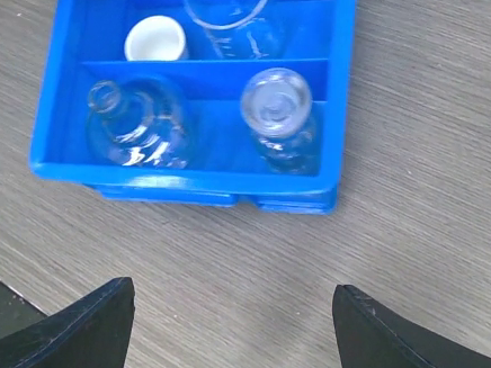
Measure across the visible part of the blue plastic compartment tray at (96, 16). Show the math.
True span ≈ 19.8 cm
Edge pixels: (45, 72), (347, 93)
Span in pixels = sqrt((347 - 45)^2 + (93 - 72)^2) = 303 px
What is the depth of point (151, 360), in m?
0.337
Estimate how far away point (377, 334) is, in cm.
10.1
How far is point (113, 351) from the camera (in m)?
0.129
